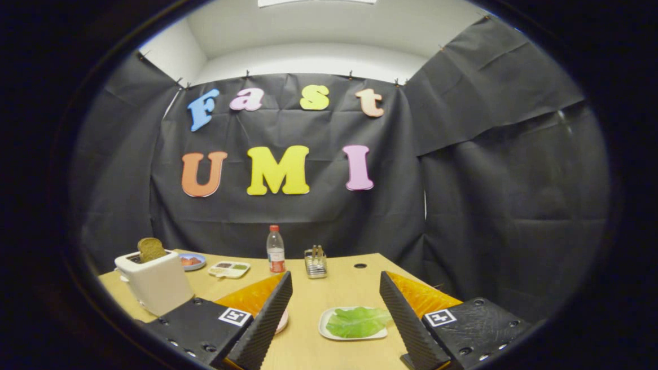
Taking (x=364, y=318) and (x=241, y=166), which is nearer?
(x=364, y=318)

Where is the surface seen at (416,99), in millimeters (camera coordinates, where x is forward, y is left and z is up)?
(1044, -599, 709)

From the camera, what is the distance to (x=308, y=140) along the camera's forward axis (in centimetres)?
106.3

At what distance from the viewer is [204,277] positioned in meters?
0.47

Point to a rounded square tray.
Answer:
(325,331)

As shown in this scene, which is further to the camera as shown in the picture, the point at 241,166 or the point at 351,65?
the point at 351,65

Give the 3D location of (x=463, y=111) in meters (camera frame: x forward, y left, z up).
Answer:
(0.663, -0.674, 0.446)

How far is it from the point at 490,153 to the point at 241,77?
5.496 feet

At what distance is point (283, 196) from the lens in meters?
0.99

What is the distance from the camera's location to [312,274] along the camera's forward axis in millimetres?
580

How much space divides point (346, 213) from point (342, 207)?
4.4cm

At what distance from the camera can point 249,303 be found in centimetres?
8.2

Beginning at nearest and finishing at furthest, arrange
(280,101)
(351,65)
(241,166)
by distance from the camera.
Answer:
(241,166)
(280,101)
(351,65)

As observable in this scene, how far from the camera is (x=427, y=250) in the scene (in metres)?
0.95

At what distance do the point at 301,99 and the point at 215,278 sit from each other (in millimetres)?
1229

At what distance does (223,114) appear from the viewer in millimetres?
979

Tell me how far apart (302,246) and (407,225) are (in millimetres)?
650

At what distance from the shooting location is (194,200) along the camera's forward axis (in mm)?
867
